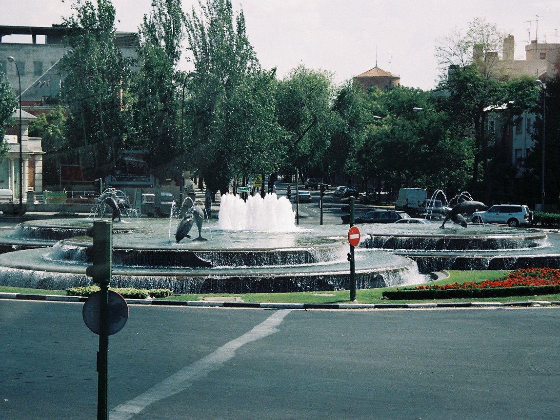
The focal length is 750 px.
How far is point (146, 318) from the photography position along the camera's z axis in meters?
17.7

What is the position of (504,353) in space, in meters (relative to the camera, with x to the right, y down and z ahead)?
(4.19, 2.68, 14.07)

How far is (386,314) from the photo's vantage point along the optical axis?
18882mm

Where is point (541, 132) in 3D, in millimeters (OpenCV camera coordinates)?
(22488, -6635, 64934)

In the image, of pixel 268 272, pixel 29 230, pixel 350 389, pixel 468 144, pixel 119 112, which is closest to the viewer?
pixel 350 389

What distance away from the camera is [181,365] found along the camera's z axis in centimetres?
1293

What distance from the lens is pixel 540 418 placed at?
33.2 ft

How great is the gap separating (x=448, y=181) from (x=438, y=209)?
8.98 metres

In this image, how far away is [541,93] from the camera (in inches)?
2532

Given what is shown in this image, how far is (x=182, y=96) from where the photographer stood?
5907 cm

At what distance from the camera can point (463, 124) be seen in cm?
6948

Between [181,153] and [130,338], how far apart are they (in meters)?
45.4

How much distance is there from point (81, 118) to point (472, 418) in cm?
5550

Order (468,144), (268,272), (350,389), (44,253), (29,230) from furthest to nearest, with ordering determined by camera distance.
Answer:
1. (468,144)
2. (29,230)
3. (44,253)
4. (268,272)
5. (350,389)

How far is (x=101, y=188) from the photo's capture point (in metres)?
53.3

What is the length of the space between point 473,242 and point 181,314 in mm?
20486

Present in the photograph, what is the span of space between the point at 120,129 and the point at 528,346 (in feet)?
166

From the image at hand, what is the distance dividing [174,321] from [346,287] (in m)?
8.43

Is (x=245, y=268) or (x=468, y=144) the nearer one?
(x=245, y=268)

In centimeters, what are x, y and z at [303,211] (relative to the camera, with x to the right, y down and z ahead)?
(212, 13, 6901)

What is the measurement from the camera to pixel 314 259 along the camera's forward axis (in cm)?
2886

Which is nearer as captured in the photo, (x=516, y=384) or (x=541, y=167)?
(x=516, y=384)

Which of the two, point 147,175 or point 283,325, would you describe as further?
point 147,175
